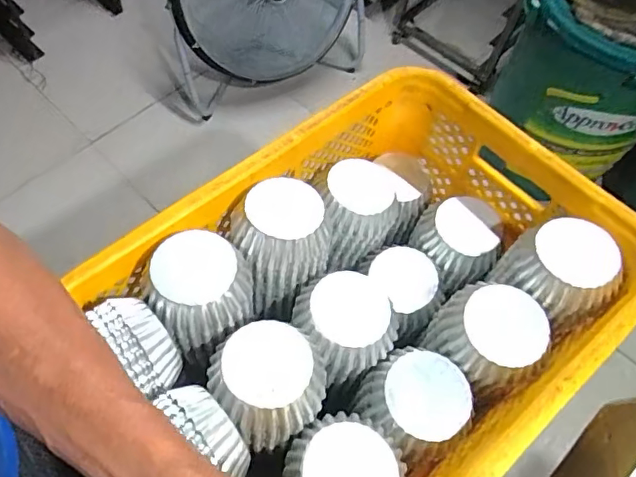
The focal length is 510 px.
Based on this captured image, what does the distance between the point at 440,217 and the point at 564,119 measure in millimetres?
997

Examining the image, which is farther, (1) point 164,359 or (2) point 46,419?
(1) point 164,359

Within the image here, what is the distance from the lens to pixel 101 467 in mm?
247

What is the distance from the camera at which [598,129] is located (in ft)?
4.71

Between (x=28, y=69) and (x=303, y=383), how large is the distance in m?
1.68

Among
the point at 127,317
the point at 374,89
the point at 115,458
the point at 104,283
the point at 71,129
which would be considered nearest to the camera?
the point at 115,458

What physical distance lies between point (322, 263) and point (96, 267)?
22.2cm

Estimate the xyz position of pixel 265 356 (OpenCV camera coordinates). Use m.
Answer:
(-0.045, 0.101, 0.435)

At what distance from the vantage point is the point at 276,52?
1.80 m

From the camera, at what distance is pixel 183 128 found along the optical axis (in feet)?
5.43

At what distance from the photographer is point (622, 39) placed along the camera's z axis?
1314 mm

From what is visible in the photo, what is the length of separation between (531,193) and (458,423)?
1.009 feet

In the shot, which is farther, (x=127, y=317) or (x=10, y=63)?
(x=10, y=63)

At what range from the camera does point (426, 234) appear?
634mm

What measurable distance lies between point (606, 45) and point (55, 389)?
145.4 centimetres

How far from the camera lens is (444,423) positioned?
18.10 inches

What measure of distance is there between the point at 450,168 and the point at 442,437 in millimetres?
358

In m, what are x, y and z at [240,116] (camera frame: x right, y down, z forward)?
(-0.260, -0.405, 1.696)

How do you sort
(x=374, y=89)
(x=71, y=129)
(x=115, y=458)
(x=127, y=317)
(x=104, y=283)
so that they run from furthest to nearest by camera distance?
(x=71, y=129) > (x=374, y=89) > (x=104, y=283) > (x=127, y=317) > (x=115, y=458)

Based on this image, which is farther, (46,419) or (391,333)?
(391,333)

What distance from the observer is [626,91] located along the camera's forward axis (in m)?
1.36

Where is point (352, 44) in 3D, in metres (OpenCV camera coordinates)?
(0.128, -0.756, 2.033)

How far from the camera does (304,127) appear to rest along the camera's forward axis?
558 mm
